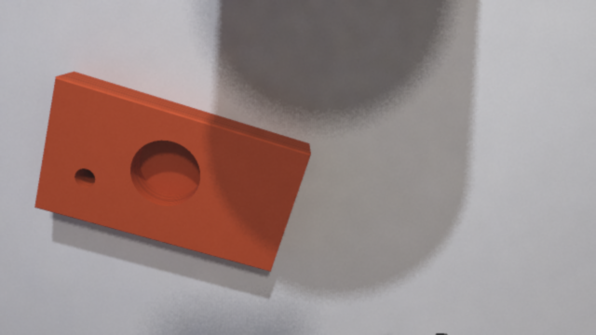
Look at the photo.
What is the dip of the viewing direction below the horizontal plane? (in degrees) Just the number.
72
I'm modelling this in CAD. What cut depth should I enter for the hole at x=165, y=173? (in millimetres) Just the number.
10
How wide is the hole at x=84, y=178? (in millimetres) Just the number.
6
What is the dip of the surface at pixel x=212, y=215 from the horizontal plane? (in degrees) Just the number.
0
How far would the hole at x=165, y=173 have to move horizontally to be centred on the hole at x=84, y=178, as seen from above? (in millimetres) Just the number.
25
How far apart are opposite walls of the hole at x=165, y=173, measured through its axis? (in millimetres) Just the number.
22
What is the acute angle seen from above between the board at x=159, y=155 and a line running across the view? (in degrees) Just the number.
18
